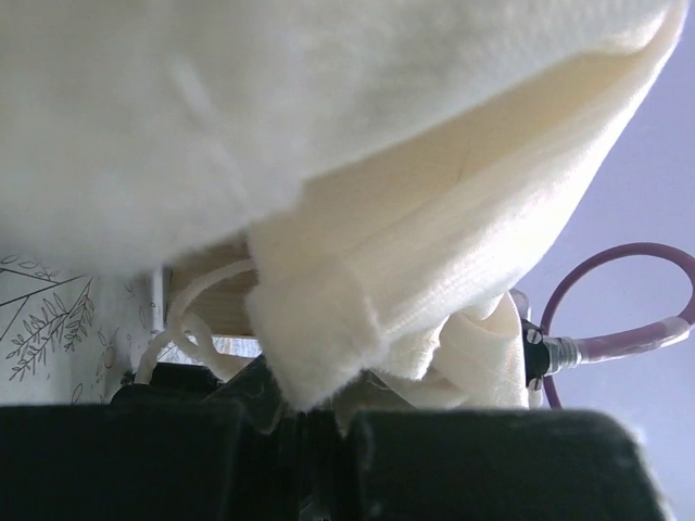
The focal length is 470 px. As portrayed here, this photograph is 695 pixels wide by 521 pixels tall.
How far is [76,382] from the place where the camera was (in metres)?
0.16

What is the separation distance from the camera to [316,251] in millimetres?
72

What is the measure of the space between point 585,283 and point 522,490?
73.4cm

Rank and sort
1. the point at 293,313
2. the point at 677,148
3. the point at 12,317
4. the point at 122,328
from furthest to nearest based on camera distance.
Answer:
the point at 677,148, the point at 122,328, the point at 12,317, the point at 293,313

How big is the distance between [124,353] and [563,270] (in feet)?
2.04

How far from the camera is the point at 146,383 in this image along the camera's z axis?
8.11 inches

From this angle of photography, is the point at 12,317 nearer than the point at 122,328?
Yes

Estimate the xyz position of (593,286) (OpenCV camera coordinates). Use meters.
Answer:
(0.350, 0.037, 0.685)

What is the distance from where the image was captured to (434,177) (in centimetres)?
7.5

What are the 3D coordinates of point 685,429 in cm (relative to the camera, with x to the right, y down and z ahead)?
(50.1, 25.1, 71.7)

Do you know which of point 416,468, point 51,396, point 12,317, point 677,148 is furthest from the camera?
point 677,148

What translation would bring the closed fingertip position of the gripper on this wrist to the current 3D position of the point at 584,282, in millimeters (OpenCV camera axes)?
(350, 12, 539)

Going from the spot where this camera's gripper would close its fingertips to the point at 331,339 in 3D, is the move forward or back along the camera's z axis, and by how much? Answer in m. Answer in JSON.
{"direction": "back", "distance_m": 0.080}

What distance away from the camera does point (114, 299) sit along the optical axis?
190mm

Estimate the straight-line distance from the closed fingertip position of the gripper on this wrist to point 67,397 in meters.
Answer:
0.09

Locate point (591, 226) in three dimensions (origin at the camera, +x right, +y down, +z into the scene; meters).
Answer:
(0.339, -0.047, 0.671)

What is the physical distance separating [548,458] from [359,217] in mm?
47

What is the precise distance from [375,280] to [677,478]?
2.913ft

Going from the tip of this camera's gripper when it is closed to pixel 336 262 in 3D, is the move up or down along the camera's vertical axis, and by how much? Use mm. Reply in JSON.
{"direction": "up", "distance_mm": 20}

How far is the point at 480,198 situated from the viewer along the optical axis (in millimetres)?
75

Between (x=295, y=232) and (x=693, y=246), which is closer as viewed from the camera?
(x=295, y=232)

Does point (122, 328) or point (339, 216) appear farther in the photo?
point (122, 328)

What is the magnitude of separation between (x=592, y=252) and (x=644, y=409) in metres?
0.26

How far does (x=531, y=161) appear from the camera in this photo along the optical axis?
0.250 feet

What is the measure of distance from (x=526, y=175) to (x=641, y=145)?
698 mm

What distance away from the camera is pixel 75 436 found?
0.03m

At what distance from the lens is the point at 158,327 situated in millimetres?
239
